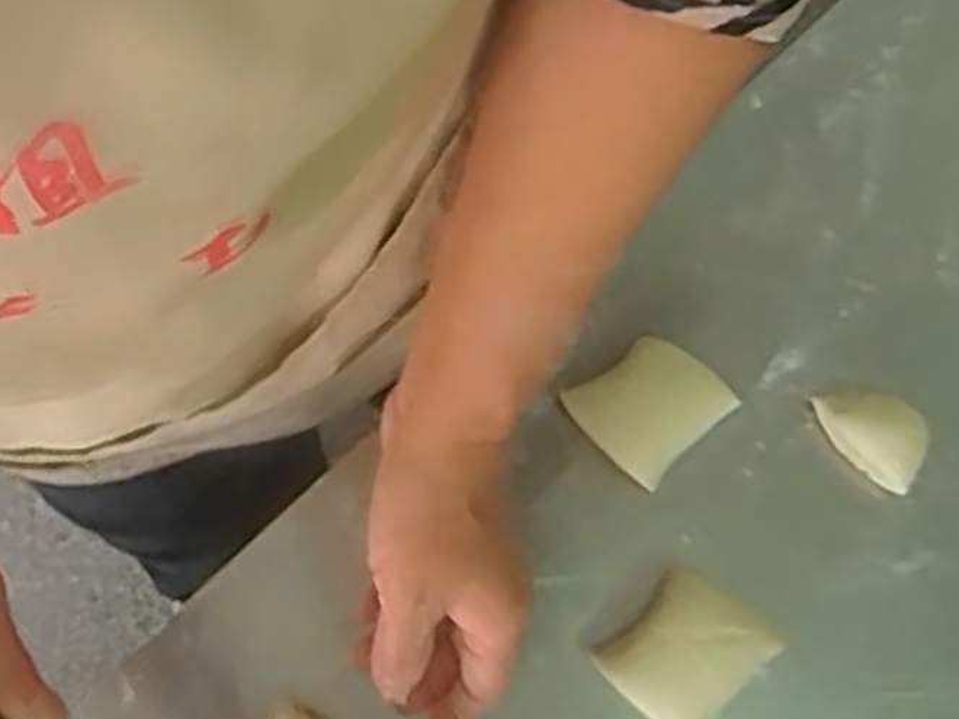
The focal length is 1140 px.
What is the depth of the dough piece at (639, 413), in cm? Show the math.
Endpoints: (600, 451), (697, 358)
Actual span: about 6.4 cm
Span in the image = sqrt((697 - 600)^2 + (451 - 358)^2) = 134 px
Distance = focal length * actual span / span in the image = 1140 * 6.4 / 134 = 54.4 cm
